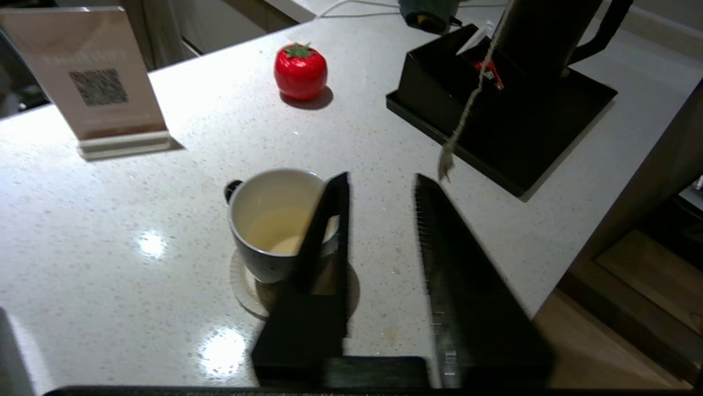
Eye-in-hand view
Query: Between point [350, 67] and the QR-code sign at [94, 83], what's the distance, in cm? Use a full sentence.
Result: As the crow flies, point [350, 67] to the QR-code sign at [94, 83] is 36.3 centimetres.
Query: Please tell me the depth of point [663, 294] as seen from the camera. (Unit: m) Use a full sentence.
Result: Point [663, 294] lies at roughly 1.298 metres from the camera.
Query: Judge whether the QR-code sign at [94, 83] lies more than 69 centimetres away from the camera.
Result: nope
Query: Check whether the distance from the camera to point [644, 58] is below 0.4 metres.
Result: nope
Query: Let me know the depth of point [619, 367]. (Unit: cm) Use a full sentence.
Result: Measured from the camera, point [619, 367] is 115.1 centimetres away.
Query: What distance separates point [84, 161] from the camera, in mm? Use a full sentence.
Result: Measured from the camera, point [84, 161] is 416 millimetres away.
